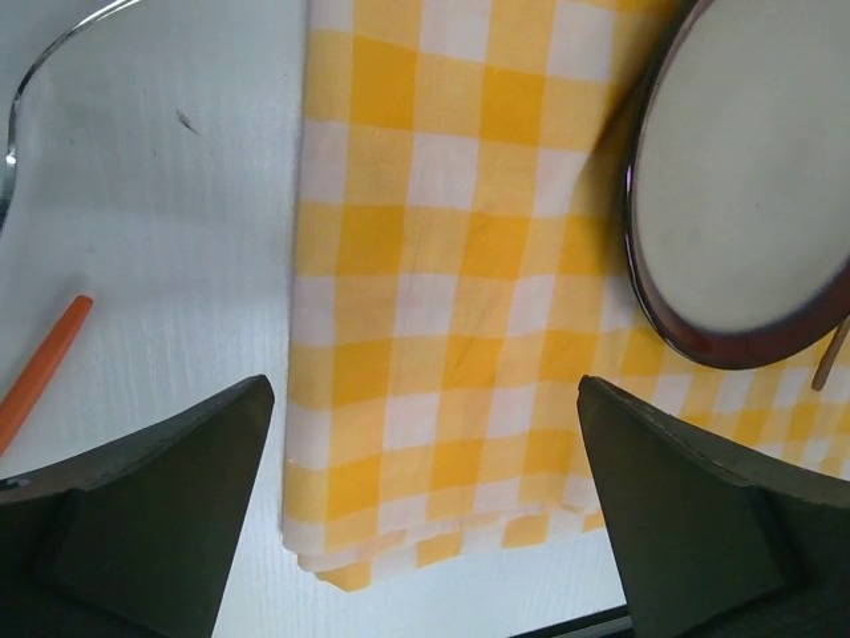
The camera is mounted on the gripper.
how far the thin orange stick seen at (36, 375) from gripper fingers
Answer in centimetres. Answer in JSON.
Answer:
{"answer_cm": 12.4}
